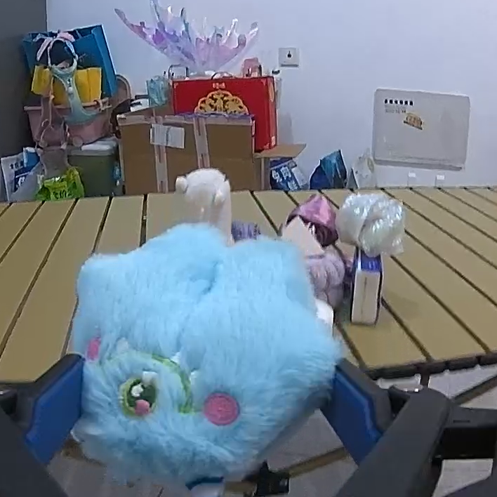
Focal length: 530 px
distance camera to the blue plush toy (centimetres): 14
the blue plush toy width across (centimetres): 7
